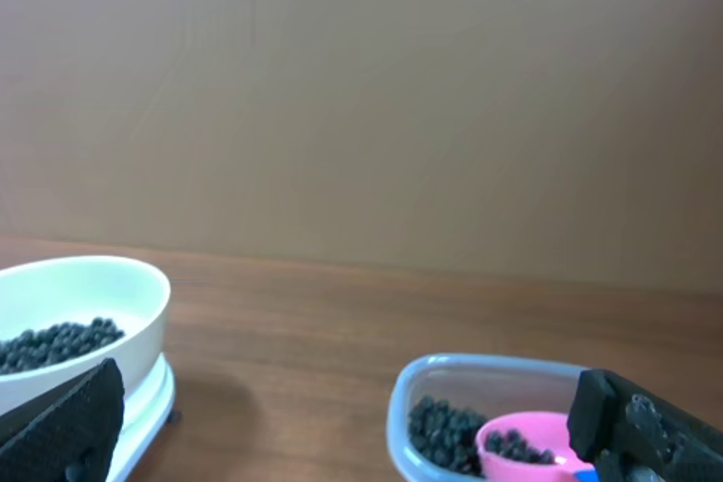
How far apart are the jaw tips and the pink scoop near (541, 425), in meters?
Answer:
0.280 m
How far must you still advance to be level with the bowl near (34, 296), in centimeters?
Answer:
25.7 cm
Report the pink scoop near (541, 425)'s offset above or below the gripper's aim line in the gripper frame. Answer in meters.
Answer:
0.191 m down
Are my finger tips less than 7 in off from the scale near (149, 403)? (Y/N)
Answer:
N
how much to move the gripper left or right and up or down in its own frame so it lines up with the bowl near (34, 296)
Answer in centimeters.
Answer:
26.9 cm left / 15.3 cm down
